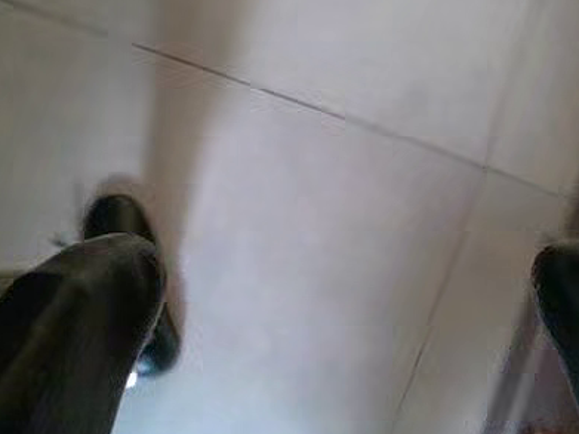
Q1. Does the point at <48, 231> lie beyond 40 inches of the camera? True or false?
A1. False

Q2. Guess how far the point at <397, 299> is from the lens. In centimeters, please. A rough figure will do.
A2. Estimated at 67 centimeters.

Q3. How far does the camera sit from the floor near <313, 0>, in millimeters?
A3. Looks like 645 millimeters.

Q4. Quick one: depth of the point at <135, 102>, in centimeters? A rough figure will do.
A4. Maybe 64 centimeters.

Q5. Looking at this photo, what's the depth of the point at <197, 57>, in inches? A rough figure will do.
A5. Approximately 25 inches.

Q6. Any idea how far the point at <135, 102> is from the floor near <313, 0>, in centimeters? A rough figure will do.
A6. Best guess: 22 centimeters.

